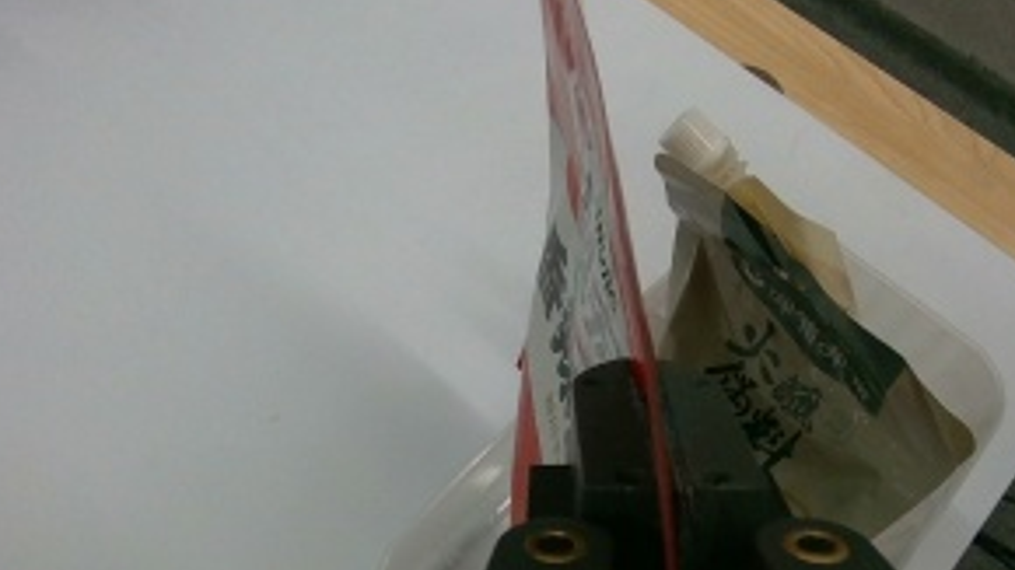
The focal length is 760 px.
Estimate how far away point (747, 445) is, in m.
0.088
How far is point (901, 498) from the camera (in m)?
0.249
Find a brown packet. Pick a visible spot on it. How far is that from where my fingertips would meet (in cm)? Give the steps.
Where the fingertips would meet: pixel (632, 417), depth ≈ 11.2 cm
Brown packet: pixel (859, 442), depth ≈ 25.5 cm
Forward = object depth - fingertip depth = 25.5 - 11.2 = 14.3 cm
Right of the fingertips ≈ 8.7 cm
Down from the fingertips ≈ 1.7 cm
Total distance = √(forward² + right² + down²) = √(14.3² + 8.7² + 1.7²) = 16.8 cm
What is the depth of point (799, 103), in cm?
49.5
